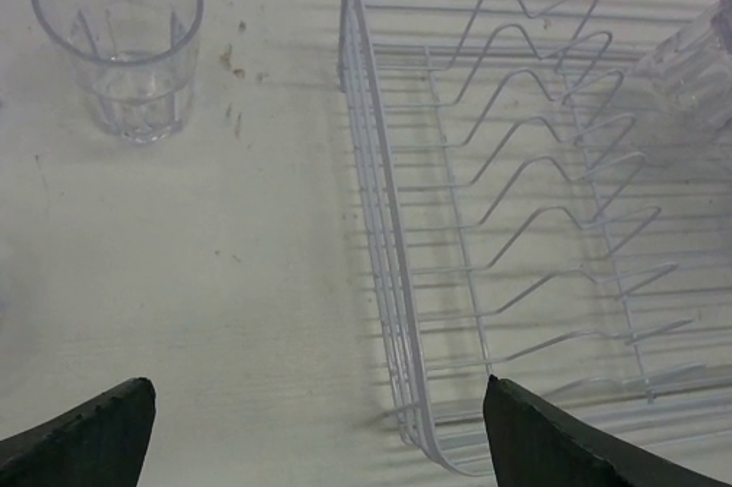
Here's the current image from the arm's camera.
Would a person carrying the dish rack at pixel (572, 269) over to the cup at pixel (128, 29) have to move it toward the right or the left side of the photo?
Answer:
left
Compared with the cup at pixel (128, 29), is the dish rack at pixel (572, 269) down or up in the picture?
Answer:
down
